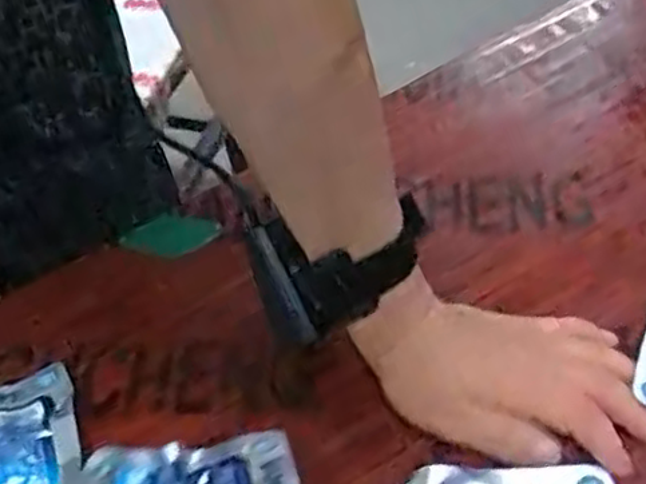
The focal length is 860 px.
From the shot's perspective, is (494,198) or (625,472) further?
(494,198)

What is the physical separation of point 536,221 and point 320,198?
19.9cm

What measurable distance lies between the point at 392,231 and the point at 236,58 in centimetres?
11.6

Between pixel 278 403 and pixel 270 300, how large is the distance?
58 millimetres

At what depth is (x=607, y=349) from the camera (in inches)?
17.74

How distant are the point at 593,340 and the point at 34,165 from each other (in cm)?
35.7

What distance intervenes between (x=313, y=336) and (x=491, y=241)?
14.1 centimetres

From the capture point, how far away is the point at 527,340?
0.447 m

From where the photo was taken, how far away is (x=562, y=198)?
1.810ft

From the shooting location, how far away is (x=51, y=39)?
0.551m

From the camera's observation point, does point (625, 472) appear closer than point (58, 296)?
Yes

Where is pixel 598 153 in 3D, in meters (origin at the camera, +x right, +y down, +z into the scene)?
(0.193, -0.062, 0.588)

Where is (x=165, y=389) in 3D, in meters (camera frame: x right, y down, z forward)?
(-0.089, 0.086, 0.500)

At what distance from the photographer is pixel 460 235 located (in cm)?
54.3

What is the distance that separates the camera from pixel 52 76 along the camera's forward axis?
555 millimetres

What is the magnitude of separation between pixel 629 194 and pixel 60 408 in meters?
0.374

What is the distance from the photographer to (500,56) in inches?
25.74

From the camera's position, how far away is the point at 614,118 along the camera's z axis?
0.608 metres

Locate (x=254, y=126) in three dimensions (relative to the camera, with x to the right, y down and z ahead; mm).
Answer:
(-28, -49, 385)

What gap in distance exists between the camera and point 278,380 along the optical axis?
48.5 centimetres
